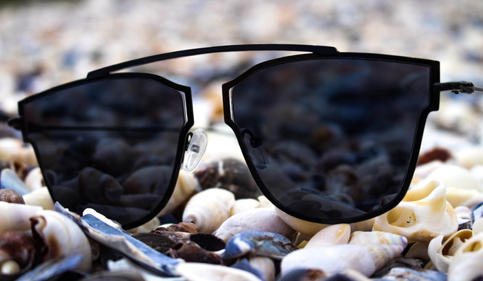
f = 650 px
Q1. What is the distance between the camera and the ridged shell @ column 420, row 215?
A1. 16.9 centimetres

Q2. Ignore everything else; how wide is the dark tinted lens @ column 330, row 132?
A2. 5.7 centimetres

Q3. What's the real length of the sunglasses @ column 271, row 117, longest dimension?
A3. 15.0 centimetres

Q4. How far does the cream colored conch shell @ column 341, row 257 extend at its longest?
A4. 2.8 centimetres

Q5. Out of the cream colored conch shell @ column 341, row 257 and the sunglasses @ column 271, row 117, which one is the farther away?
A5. the sunglasses

